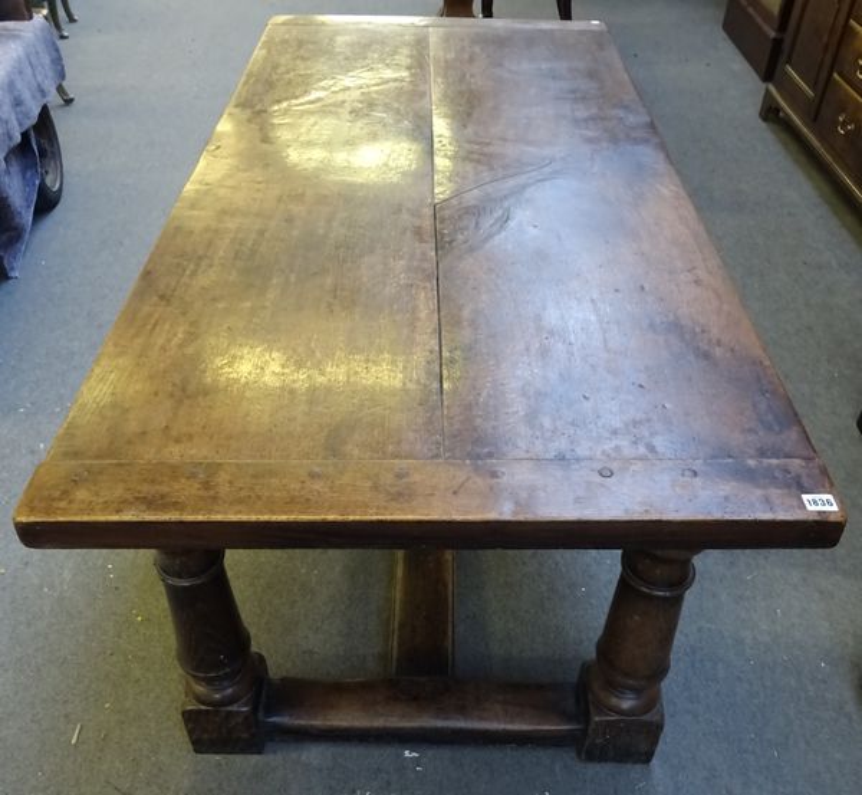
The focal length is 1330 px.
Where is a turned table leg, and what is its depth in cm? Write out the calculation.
Location: (634, 657)
Endpoints: (609, 761), (660, 552)
Span in the image = √((660 - 609)² + (761 - 552)²) = 215 px
Actual span ≈ 28.8 cm
Depth = focal length × actual span / span in the image = 1330 × 28.8 / 215 = 178.2 cm
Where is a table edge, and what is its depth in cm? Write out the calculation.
Location: (427, 505)
Endpoints: (19, 505), (841, 511)
Span in the image = √((841 - 19)² + (511 - 505)²) = 822 px
Actual span ≈ 92.2 cm
Depth = focal length × actual span / span in the image = 1330 × 92.2 / 822 = 149.2 cm
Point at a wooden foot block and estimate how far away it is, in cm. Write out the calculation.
Location: (618, 732)
Endpoints: (584, 716), (655, 748)
Span in the image = √((655 - 584)² + (748 - 716)²) = 78 px
Actual span ≈ 11.0 cm
Depth = focal length × actual span / span in the image = 1330 × 11.0 / 78 = 187.6 cm
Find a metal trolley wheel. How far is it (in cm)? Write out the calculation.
Location: (48, 163)
Endpoints: (45, 105), (51, 209)
Span in the image = √((51 - 45)² + (209 - 105)²) = 104 px
Actual span ≈ 25.2 cm
Depth = focal length × actual span / span in the image = 1330 × 25.2 / 104 = 322.3 cm
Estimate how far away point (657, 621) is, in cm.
172.6
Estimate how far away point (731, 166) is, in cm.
349.2
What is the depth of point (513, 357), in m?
1.679
